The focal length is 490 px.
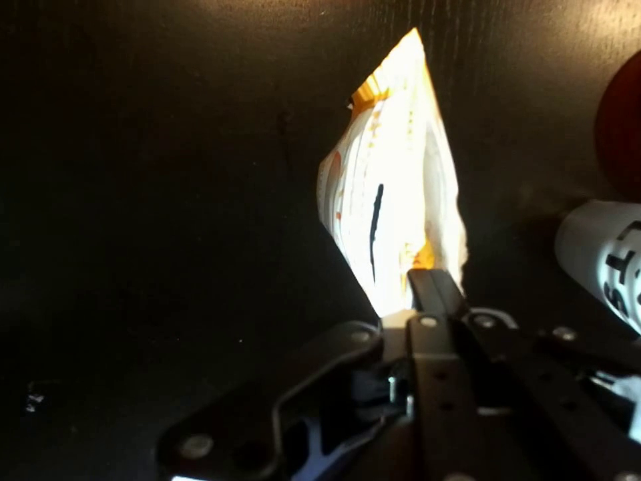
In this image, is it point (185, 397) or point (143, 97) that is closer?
point (143, 97)

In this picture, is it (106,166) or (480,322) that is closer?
(480,322)

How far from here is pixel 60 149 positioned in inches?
13.43

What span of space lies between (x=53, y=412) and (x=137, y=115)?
23.7 centimetres

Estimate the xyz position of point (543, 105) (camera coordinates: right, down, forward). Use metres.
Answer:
(0.155, -0.094, 0.335)

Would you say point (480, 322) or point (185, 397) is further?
point (185, 397)

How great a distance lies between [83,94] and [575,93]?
33.3 cm

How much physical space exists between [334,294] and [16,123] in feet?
0.80

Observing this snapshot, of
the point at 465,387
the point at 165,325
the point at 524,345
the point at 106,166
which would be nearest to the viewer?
the point at 465,387

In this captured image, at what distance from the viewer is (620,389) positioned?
104 mm

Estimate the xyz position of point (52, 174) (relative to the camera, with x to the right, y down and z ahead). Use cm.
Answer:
(-18.3, -4.5, 34.5)

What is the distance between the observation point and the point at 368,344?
116mm

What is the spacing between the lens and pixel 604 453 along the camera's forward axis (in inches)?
2.83

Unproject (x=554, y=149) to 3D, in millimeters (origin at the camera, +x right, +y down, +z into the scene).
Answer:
(167, -64, 342)

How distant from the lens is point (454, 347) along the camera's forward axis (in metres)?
0.11

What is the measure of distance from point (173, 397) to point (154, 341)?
1.90 inches

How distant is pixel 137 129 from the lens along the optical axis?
1.110ft

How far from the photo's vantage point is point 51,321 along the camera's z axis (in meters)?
0.37

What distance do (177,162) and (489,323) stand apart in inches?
10.65

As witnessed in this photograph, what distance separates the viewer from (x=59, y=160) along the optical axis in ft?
1.12

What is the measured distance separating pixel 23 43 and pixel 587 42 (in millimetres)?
372

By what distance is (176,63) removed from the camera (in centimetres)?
32.9

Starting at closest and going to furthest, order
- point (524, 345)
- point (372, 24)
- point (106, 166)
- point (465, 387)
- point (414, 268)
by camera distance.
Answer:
point (465, 387), point (524, 345), point (414, 268), point (372, 24), point (106, 166)
